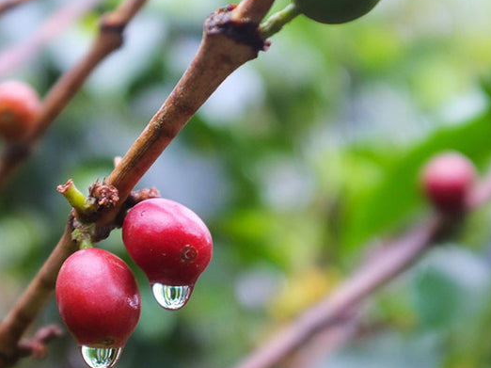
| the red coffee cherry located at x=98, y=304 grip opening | 12 mm. |
